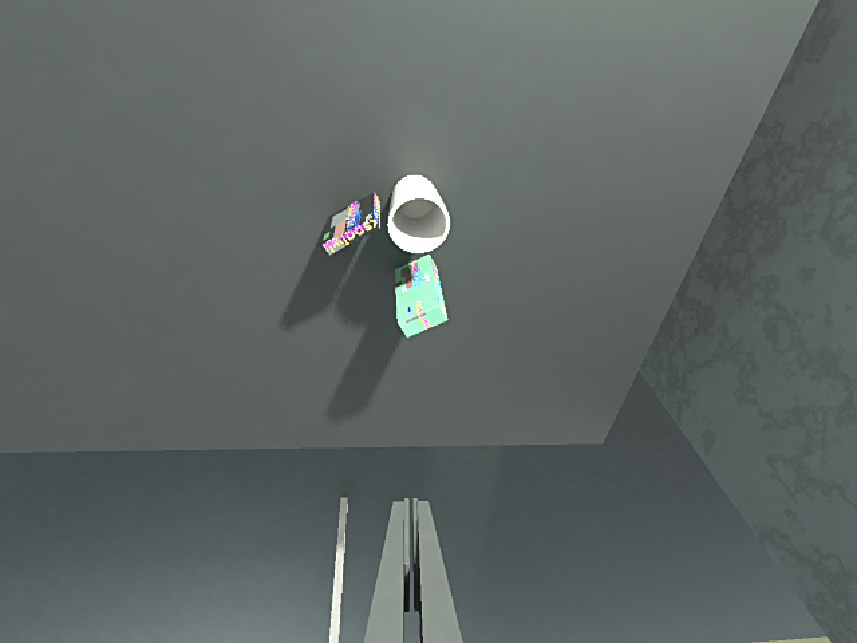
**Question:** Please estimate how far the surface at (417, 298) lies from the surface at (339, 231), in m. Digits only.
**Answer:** 0.10

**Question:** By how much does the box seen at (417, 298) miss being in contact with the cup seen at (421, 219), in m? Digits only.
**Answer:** 0.04

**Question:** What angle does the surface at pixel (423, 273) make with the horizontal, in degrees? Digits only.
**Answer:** 90

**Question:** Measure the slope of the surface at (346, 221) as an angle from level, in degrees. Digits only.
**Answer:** 90

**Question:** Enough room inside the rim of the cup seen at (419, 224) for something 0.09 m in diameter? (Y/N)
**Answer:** N

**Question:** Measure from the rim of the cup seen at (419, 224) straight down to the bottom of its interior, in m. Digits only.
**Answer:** 0.06

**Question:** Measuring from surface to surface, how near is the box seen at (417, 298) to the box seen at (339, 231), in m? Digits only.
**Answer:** 0.08

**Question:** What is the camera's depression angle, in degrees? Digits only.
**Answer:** 54

